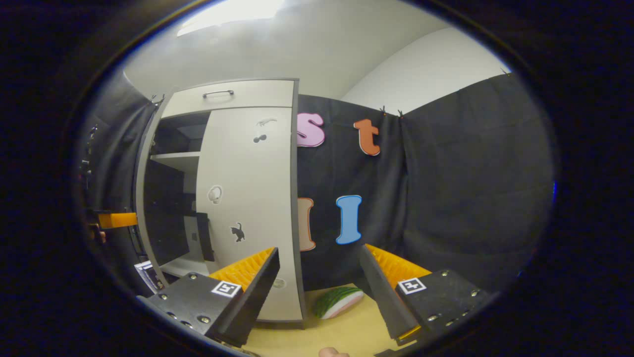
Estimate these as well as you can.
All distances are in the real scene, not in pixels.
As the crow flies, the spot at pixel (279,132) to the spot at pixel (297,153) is 0.37 m.
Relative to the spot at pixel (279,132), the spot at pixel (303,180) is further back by 0.37 m.
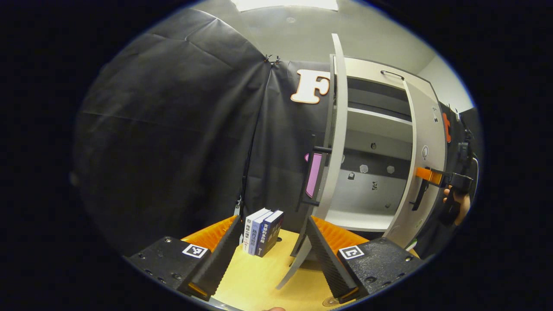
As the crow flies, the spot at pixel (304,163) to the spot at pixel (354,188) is 0.31 m.
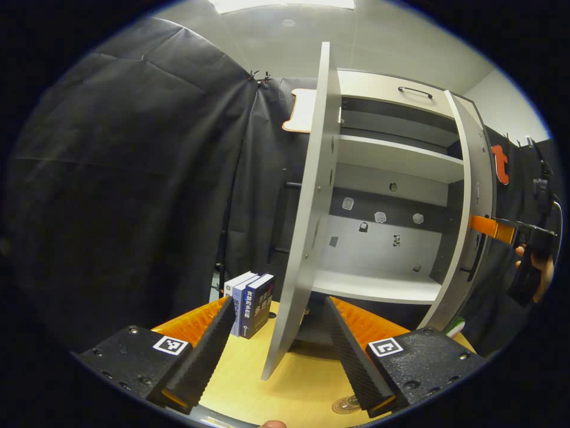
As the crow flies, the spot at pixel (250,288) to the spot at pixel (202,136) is 0.59 m.
